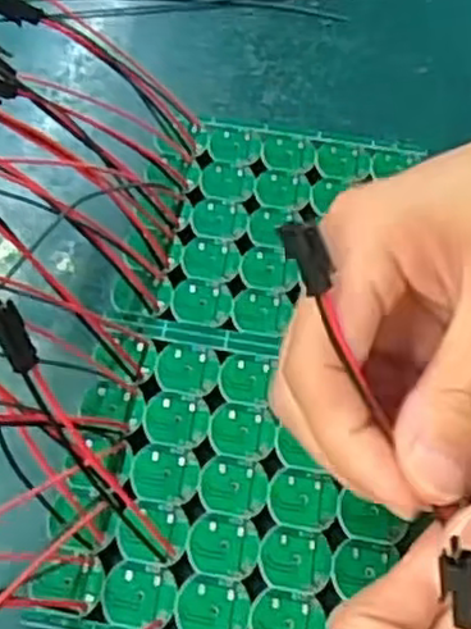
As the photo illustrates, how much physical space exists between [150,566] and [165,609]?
0.013 meters

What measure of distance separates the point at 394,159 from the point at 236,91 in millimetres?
77

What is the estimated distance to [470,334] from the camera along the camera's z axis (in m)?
0.212

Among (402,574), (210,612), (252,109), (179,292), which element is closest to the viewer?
(402,574)

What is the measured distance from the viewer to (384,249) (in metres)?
0.212

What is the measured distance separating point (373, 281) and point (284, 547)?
0.099 metres

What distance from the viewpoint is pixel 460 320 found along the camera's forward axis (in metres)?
0.215

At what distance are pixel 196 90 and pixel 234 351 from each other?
0.425 ft

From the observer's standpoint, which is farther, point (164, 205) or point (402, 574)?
point (164, 205)

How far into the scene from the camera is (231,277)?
0.314 metres

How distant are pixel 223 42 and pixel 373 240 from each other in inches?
8.01

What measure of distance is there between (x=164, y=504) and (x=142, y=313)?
0.223ft

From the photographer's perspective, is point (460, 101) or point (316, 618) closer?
point (316, 618)

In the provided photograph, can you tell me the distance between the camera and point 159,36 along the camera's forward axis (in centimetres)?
38.1

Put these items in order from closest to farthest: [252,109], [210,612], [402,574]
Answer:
[402,574] < [210,612] < [252,109]

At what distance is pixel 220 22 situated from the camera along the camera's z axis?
0.387m

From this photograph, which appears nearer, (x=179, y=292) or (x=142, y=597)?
(x=142, y=597)

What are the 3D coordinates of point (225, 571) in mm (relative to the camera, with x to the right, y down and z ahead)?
(-3, 76, 265)

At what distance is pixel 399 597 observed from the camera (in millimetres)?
213

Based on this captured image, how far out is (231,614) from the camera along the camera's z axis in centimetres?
25.9

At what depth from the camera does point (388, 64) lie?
38.1 cm

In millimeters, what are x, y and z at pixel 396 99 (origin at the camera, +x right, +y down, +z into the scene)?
(70, -95, 371)

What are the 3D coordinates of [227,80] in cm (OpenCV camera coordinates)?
(-0.4, -10.4, 37.3)
